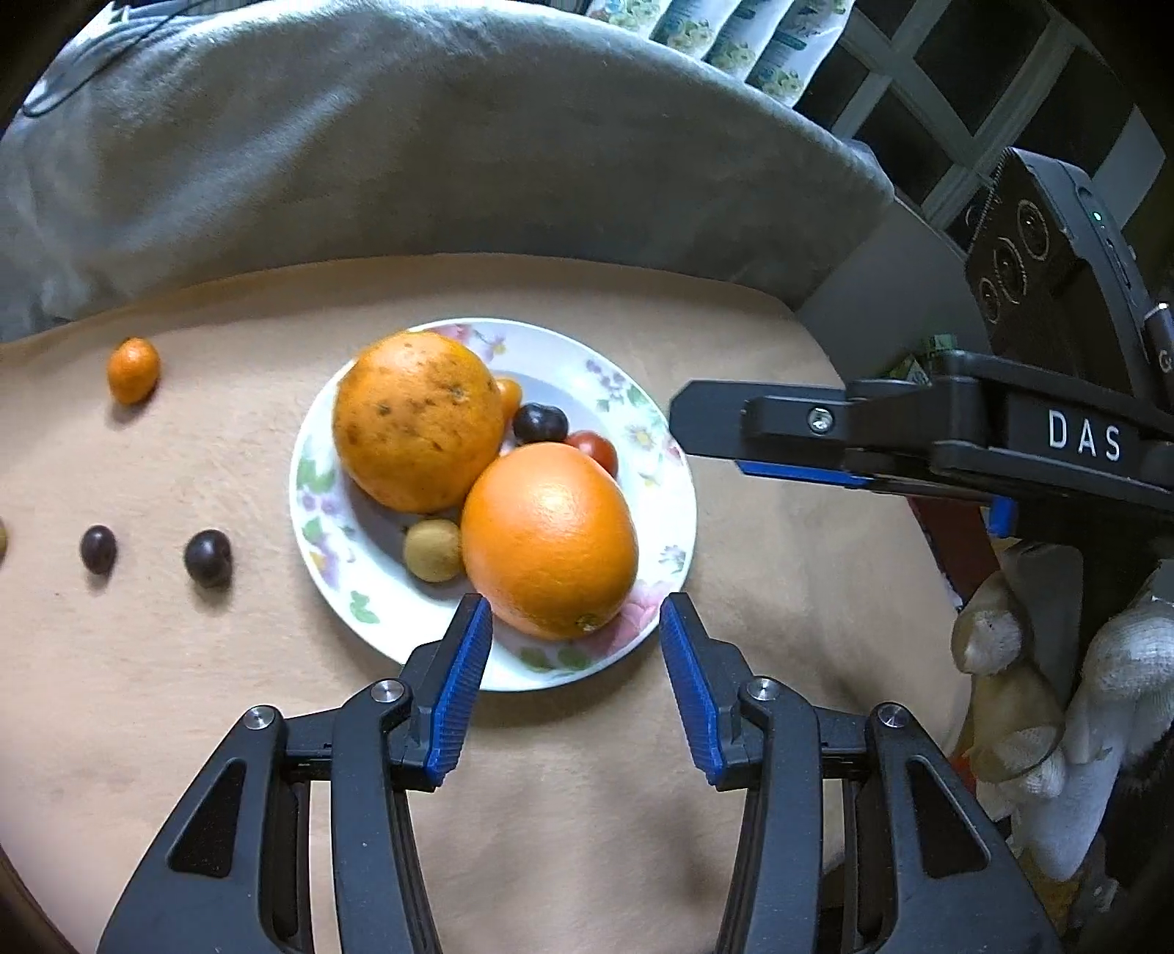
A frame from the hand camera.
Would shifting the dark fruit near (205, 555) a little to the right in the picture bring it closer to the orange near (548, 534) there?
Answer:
yes
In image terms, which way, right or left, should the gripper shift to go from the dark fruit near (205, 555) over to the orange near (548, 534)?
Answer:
right
